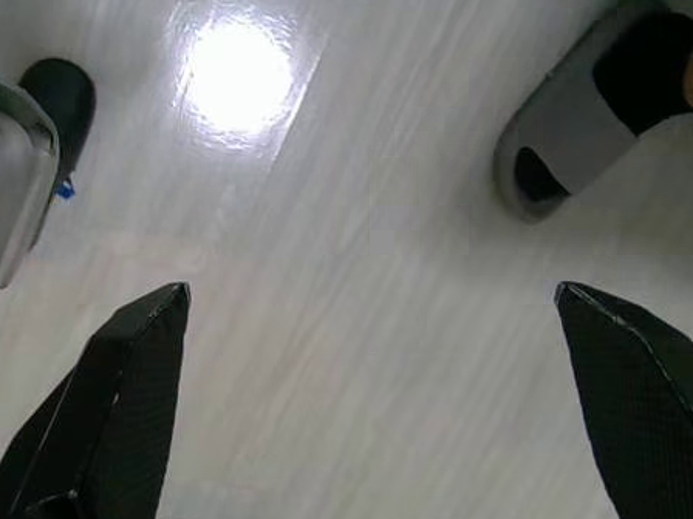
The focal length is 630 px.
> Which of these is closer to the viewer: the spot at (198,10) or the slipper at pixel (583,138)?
The spot at (198,10)
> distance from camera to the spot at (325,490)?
73.1cm
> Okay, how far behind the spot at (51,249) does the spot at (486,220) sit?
10.6cm
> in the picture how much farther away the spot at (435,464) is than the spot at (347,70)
18.7cm
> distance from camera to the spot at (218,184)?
58.1cm
